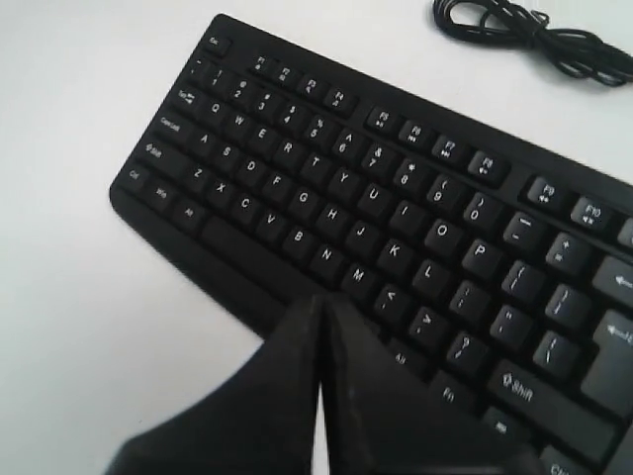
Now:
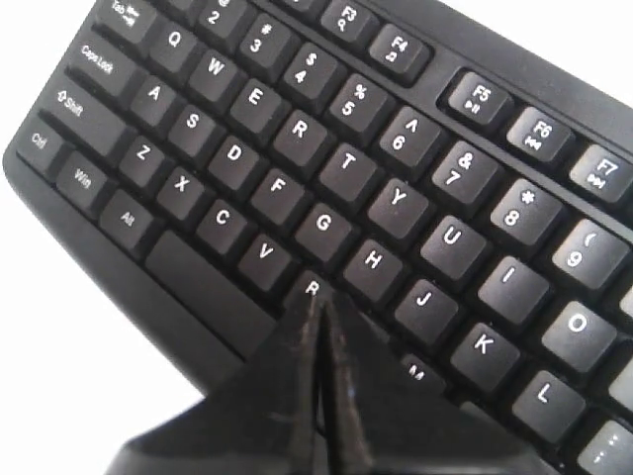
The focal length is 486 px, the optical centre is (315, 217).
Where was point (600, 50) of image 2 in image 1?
[458, 92]
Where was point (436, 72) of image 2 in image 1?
[362, 110]
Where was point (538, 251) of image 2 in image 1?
[422, 198]
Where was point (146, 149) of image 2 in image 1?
[200, 171]
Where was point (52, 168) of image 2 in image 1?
[142, 190]
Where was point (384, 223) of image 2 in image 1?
[338, 193]
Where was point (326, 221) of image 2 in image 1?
[306, 197]
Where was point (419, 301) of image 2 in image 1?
[360, 234]
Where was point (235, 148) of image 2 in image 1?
[252, 163]
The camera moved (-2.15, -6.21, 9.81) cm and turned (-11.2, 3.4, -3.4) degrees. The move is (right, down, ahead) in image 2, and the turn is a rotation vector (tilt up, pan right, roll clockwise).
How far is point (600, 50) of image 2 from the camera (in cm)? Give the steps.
Same point in image 1: (458, 92)
Lens distortion: small
Corrected for the turn = (458, 92) rotated by (11.2, -3.4, 3.4) degrees = (447, -4)
Parallax in x = 447 − 600 = -153 px
Pixels from centre = 447 − 315 = 132 px
Depth = (focal length × move right − pixels from centre × move ahead) / parallax = (486 × (-2.15) − 132 × 9.81) / (-153) = (-1044.9 − 1294.92) / (-153) = -2339.82 / (-153) = 15.3 cm
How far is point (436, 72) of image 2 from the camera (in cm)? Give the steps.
Same point in image 1: (362, 110)
Lens distortion: small
Corrected for the turn = (362, 110) rotated by (11.2, -3.4, 3.4) degrees = (345, 8)
Parallax in x = 345 − 436 = -91 px
Pixels from centre = 345 − 315 = 30 px
Depth = (focal length × move right − pixels from centre × move ahead) / parallax = (486 × (-2.15) − 30 × 9.81) / (-91) = (-1044.9 − 294.3) / (-91) = -1339.2 / (-91) = 14.7 cm
